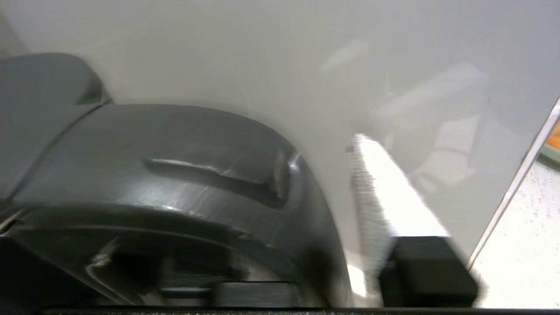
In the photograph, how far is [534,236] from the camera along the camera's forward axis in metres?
0.26

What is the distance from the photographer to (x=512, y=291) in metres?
0.23

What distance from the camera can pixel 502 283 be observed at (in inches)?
9.21

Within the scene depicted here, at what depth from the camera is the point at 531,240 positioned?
254 mm

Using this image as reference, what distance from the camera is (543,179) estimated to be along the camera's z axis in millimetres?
295
